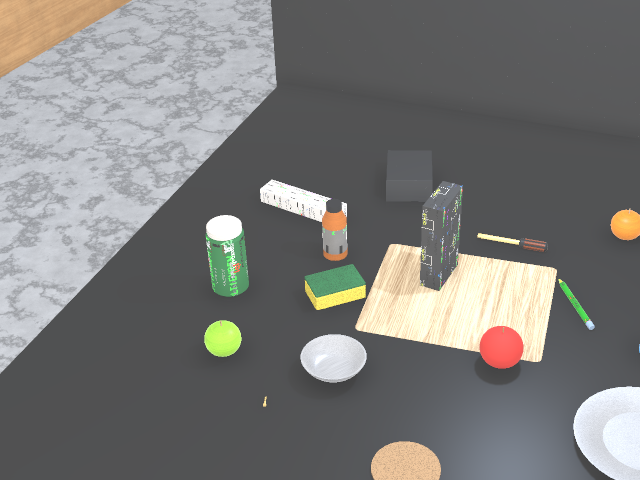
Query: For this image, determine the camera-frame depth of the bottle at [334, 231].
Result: 5.9 feet from the camera.
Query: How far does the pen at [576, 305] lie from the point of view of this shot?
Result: 5.5 feet, roughly.
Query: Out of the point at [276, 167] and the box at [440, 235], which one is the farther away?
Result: The point at [276, 167] is more distant.
